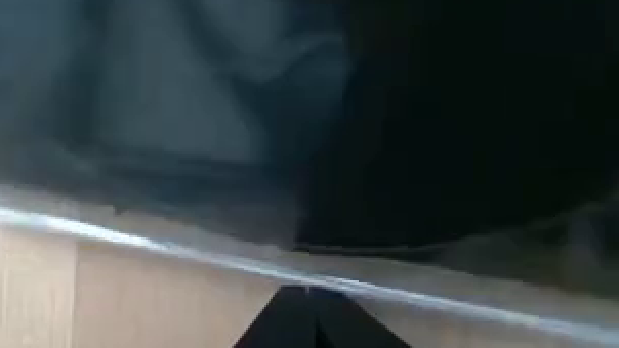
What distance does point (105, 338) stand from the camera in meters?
0.114

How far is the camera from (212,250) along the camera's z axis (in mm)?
113

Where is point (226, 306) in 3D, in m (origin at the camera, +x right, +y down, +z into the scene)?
(-0.014, 0.023, 0.112)

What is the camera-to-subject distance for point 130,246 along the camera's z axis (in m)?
0.116

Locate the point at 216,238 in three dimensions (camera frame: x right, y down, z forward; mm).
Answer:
(-16, 11, 113)

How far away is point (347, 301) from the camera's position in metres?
0.101

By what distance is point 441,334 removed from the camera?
4.08 inches

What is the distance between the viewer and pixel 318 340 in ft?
0.298

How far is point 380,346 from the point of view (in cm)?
8.4

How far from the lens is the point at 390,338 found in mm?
87

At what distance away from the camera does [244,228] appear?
11.1cm
